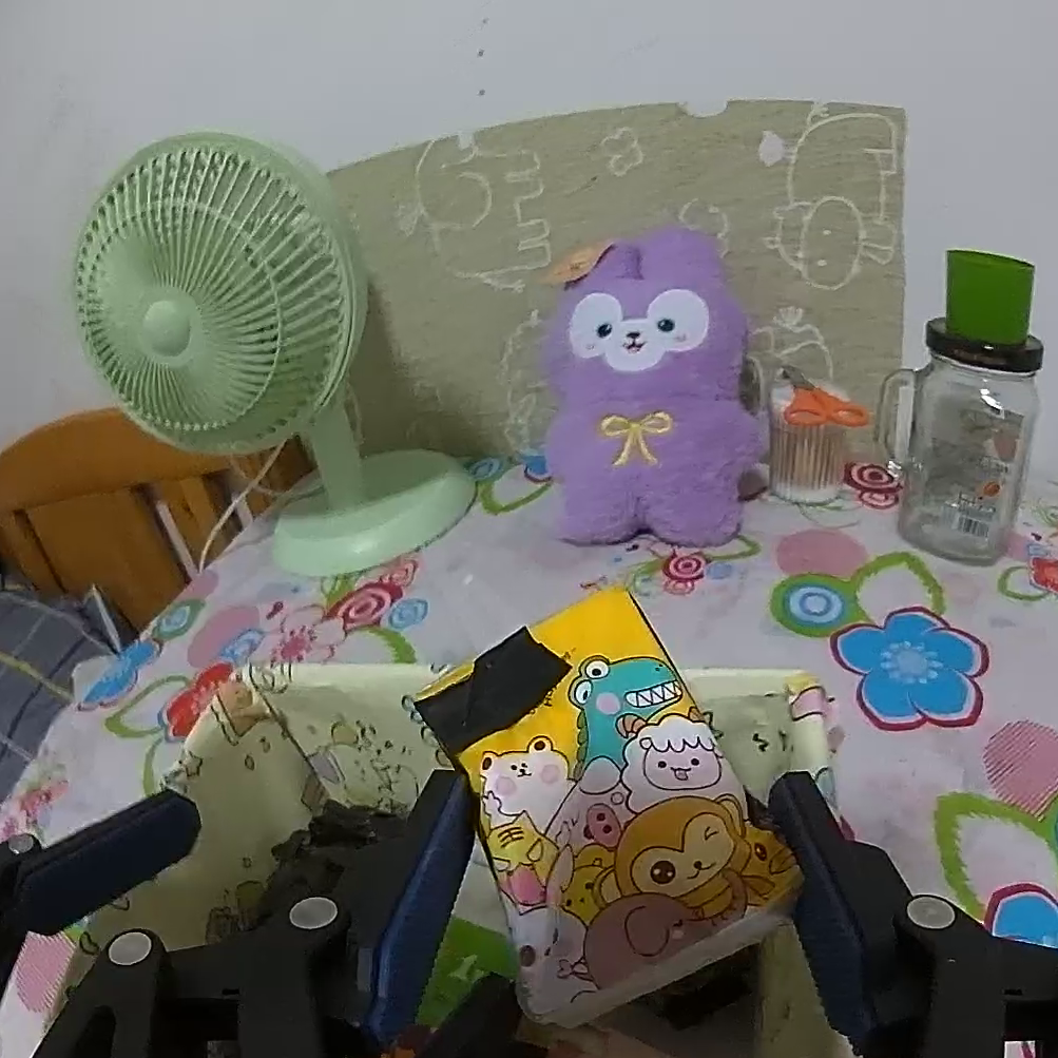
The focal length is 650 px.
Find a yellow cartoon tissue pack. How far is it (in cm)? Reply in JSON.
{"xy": [633, 867], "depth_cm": 9.6}
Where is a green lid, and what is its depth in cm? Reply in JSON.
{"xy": [991, 291], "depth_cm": 27.2}
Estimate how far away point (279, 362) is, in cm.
31.1
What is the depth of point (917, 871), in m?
0.220
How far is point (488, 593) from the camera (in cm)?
39.6
